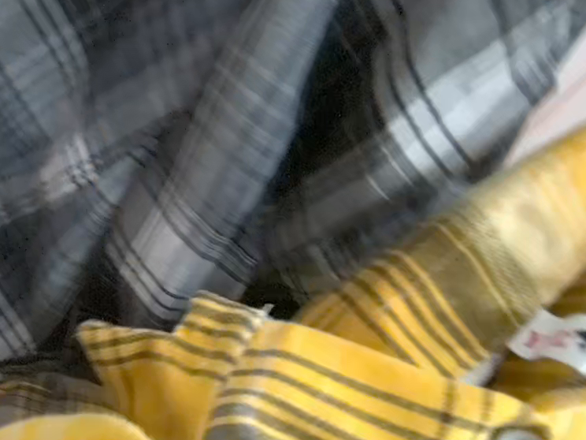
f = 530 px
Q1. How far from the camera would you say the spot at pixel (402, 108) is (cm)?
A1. About 24.0 cm from the camera.

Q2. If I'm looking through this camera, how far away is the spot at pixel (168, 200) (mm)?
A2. About 272 mm from the camera.

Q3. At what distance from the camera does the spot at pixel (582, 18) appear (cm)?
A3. That's 30.1 cm.

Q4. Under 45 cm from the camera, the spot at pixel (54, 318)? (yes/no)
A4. Yes

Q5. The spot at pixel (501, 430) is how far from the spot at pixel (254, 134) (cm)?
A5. Approximately 15.0 cm.

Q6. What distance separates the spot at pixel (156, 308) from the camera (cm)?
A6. The spot at pixel (156, 308) sits about 28.0 cm away.

